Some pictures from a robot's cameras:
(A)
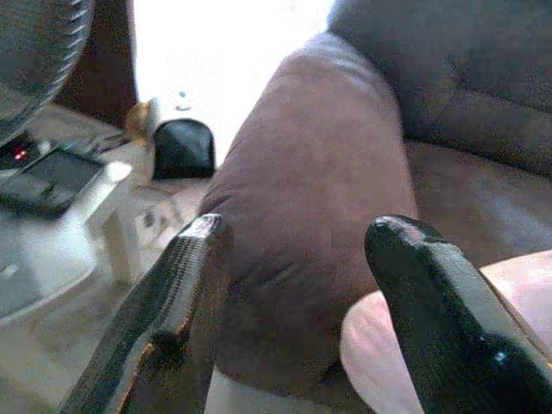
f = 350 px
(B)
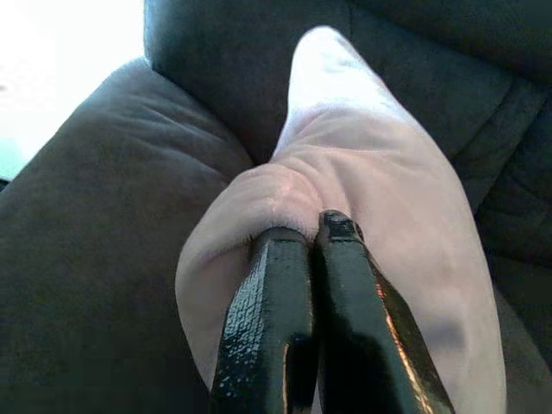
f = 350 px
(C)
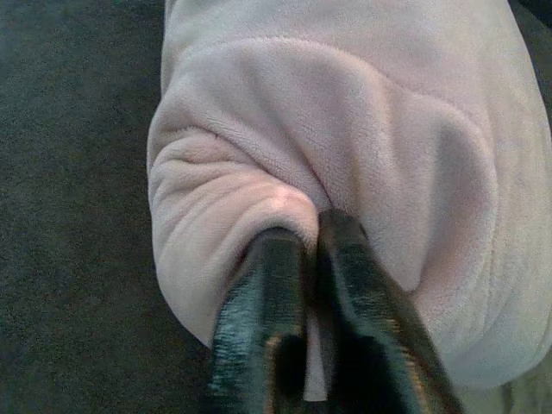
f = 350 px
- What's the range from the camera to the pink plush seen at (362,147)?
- Around 95 mm.
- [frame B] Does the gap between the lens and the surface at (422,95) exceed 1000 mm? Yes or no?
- No.
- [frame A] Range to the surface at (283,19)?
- Around 873 mm.
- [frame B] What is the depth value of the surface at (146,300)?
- Around 241 mm.
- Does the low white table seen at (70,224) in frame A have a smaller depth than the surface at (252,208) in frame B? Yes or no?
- No.
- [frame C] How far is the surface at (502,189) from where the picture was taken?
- Around 105 mm.
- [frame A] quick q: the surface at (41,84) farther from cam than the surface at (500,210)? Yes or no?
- No.
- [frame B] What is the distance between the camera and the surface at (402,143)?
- Around 202 mm.
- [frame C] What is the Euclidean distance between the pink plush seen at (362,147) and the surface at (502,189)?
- Around 47 mm.
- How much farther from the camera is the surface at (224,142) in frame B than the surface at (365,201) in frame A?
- 85 mm.
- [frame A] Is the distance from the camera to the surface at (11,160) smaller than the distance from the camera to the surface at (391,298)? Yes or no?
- No.
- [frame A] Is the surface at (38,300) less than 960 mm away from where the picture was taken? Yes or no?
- Yes.
